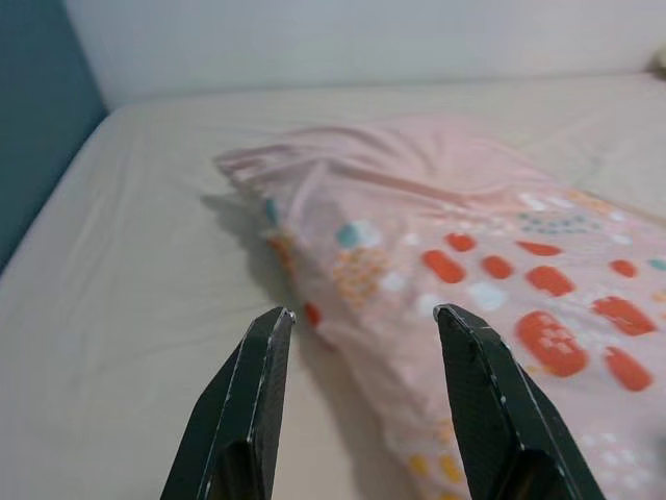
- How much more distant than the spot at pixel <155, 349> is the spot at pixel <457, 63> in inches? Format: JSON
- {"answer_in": 18.8}
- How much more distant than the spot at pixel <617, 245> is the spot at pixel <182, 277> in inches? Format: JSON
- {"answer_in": 6.7}
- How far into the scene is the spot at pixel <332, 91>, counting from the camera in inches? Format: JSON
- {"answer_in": 36.5}
